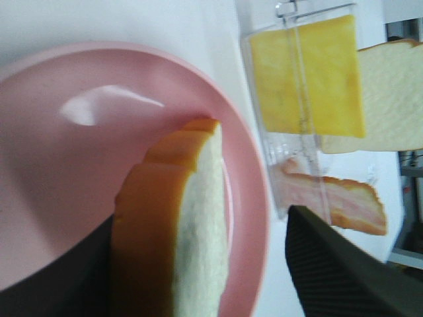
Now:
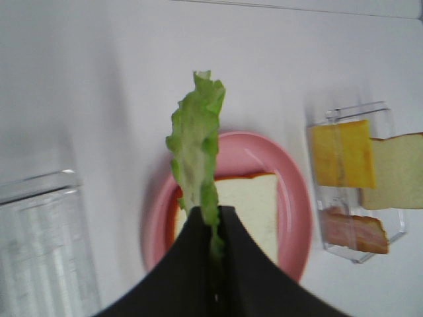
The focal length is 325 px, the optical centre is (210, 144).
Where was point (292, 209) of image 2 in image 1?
[229, 181]
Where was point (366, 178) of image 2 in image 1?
[348, 120]
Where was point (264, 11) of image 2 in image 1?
out of view
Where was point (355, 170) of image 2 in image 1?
[330, 106]
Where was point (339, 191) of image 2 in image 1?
[301, 141]
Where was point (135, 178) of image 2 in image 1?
out of view
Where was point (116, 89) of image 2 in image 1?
out of view
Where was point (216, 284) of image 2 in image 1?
on the gripper
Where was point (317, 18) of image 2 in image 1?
out of view
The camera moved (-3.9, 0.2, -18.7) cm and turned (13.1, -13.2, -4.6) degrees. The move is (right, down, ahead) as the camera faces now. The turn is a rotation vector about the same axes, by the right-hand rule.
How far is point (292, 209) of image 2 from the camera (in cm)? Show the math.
Same point in image 1: (229, 181)
Lens distortion: small
Without the rotation = (229, 181) rotated by (-13.1, 13.2, 4.6) degrees = (304, 268)
Shift in y = 268 - 209 = 59 px
Pixels from centre = 268 - 144 = 124 px
Depth = (focal length * move down - pixels from centre * move ahead) / shift = (325 * 0.2 - 124 * (-18.7)) / 59 = (65 - (-2318.8)) / 59 = 2383.8 / 59 = 40.4 cm
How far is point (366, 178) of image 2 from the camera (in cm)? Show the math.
Same point in image 1: (348, 120)
Lens distortion: small
Without the rotation = (348, 120) rotated by (-13.1, 13.2, 4.6) degrees = (450, 213)
Shift in x = 450 - 366 = 84 px
Pixels from centre = 450 - 210 = 240 px
Depth = (focal length * move right - pixels from centre * move ahead) / shift = (325 * (-3.9) - 240 * (-18.7)) / 84 = (-1267.5 - (-4488)) / 84 = 3220.5 / 84 = 38.3 cm
